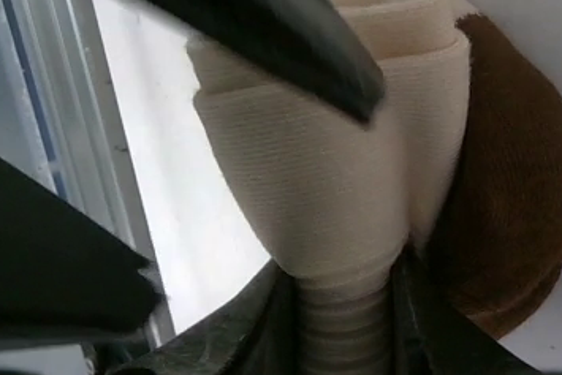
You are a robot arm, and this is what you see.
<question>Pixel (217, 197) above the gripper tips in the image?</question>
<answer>yes</answer>
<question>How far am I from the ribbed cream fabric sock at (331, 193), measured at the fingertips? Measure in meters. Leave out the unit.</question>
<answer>0.039</answer>
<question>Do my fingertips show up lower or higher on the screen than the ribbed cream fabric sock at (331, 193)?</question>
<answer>lower</answer>
